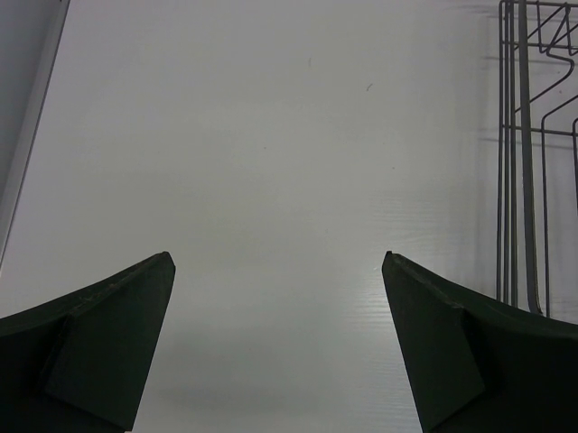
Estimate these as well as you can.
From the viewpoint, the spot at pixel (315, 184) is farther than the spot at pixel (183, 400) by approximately 5.6 centimetres.
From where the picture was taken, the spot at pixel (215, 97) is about 42.8 centimetres away.
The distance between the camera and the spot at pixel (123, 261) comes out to 37.3 centimetres.
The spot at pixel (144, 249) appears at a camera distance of 37.5 centimetres.
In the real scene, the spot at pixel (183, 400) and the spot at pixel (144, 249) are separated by 15.6 centimetres, point to point.
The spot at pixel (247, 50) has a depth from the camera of 44.6 centimetres.
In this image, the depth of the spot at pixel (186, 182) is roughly 39.5 centimetres.
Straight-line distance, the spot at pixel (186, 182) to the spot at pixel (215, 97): 11.4 centimetres.
